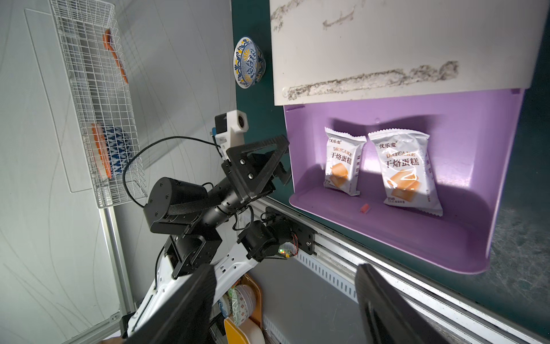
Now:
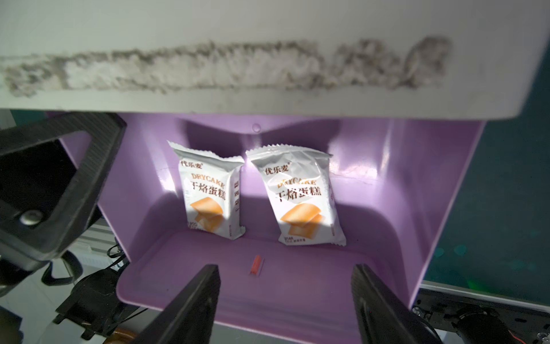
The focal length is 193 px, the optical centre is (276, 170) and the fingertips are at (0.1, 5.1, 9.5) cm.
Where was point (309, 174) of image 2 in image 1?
[410, 148]
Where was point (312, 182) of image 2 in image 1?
[412, 154]
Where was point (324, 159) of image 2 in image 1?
[422, 138]
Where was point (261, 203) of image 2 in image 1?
[374, 177]
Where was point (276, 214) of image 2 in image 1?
[384, 182]
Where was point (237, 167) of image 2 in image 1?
[361, 144]
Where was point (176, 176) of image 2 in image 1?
[324, 152]
